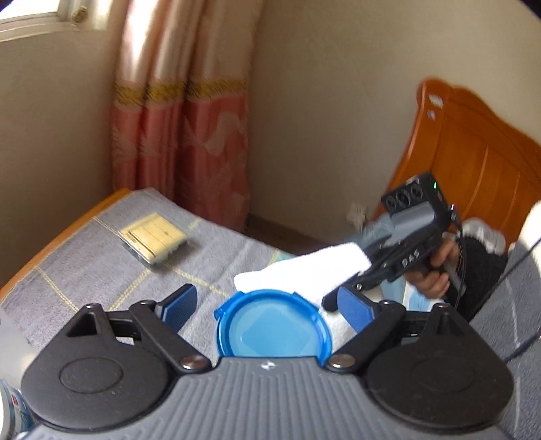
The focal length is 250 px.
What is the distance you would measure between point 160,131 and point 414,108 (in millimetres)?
1000

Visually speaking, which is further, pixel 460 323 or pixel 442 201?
pixel 442 201

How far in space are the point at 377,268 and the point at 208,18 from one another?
0.74 m

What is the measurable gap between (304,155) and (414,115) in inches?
21.65

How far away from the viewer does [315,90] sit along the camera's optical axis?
0.96 meters

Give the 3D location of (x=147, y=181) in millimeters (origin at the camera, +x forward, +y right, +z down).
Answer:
(662, -345, -135)

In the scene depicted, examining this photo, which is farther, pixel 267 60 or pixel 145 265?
pixel 267 60

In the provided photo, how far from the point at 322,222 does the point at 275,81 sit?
0.74m

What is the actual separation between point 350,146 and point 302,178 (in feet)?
0.92

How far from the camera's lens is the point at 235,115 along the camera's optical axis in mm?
929

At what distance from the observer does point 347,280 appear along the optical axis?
9.40 inches

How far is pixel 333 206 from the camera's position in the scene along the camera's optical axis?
48.76 inches

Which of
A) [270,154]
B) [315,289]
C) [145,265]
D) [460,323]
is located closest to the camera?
[460,323]

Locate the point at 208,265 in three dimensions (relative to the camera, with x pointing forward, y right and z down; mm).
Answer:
(385, -93, 59)

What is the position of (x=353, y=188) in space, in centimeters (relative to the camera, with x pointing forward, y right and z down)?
(116.2, 41.6, -19.2)

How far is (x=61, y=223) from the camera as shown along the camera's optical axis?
1.670 ft

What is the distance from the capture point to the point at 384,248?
26.8 cm

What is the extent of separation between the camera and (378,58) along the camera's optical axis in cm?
80.7

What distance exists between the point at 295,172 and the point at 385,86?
1.952 feet

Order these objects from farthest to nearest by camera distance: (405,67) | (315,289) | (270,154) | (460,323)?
(270,154) → (405,67) → (315,289) → (460,323)

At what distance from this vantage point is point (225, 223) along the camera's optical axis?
1054 millimetres

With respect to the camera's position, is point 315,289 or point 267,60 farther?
point 267,60

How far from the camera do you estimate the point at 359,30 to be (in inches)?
29.87
